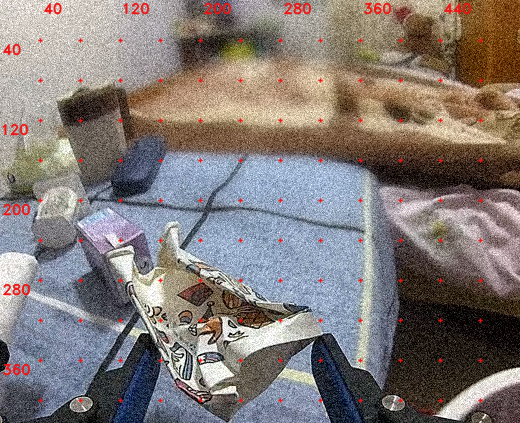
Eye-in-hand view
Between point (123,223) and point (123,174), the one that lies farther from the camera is point (123,174).
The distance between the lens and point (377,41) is 2.153 m.
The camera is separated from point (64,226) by 0.281 m.
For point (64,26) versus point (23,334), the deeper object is point (64,26).
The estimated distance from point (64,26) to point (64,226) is 1.645 m.
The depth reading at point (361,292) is 0.225 m.
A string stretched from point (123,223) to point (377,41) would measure 2.576 m.
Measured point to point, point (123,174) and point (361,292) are 0.309 m apart.
